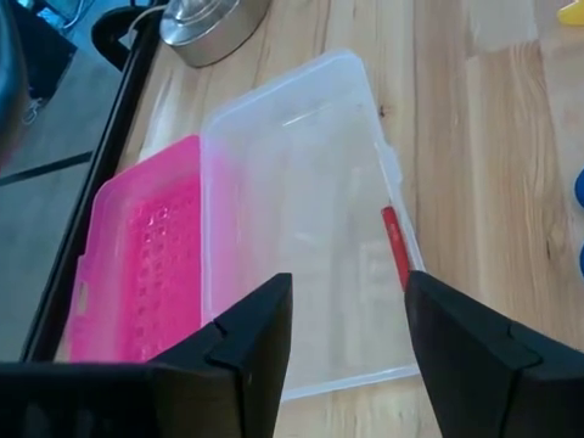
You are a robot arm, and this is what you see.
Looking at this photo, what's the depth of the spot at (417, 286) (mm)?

Estimated at 93 millimeters.

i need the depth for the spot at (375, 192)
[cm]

Estimated at 25.4 centimeters.

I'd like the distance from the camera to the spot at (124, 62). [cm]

That's 54.2 centimeters.

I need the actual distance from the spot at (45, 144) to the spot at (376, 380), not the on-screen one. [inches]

Somewhere around 121.0 inches.

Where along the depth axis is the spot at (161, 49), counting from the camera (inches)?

19.5 inches.

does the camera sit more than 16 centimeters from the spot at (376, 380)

Yes.

